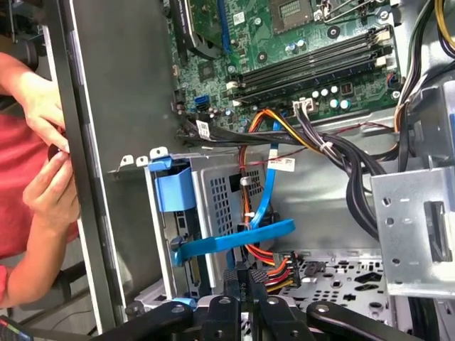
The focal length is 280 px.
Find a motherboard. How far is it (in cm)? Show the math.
Position in the image: (247, 56)
Endpoints: (173, 66), (397, 66)
Size in pixels = 397 - 173 = 224 px
True size ~ 25.0 cm
Depth = focal length * true size / size in pixels = 280 * 25.0 / 224 = 31.2 cm
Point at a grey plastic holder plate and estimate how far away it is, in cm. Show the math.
Position in the image: (402, 195)
Endpoints: (413, 171), (413, 295)
Size in pixels = 295 - 171 = 124 px
True size ~ 6.1 cm
Depth = focal length * true size / size in pixels = 280 * 6.1 / 124 = 13.8 cm
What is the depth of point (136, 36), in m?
0.313
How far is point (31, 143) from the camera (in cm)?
65.2
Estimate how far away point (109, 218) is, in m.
0.230
